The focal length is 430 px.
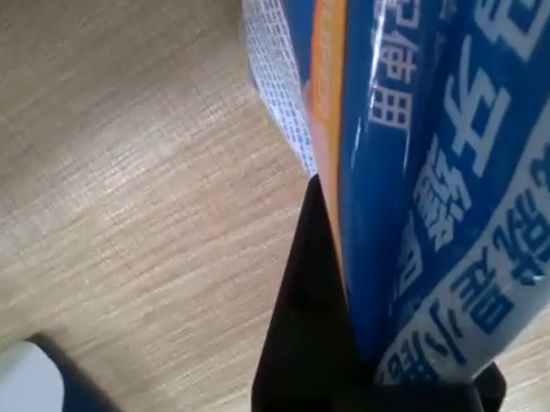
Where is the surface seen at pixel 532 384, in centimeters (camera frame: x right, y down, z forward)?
(12.2, 8.5, 19.1)

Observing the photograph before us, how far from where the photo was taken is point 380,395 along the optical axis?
6.2cm

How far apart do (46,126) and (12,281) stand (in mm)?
75

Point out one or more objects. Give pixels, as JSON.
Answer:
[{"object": "blue packet", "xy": [481, 143]}]

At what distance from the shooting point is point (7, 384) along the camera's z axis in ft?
0.617

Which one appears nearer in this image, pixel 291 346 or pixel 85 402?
pixel 291 346

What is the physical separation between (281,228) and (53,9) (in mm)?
119

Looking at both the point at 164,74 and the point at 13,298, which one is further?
the point at 13,298

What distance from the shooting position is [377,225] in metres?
0.061

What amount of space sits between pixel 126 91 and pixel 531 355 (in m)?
0.211

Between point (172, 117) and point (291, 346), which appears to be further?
point (172, 117)

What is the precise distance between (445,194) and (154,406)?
20.6 cm

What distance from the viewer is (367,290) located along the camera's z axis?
66 millimetres

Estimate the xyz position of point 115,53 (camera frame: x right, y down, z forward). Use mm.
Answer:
(-60, -58, 167)

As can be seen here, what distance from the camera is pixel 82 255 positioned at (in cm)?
19.4

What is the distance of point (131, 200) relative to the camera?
18.4 centimetres

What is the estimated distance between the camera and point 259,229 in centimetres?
18.2

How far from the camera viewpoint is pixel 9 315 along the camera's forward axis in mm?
206
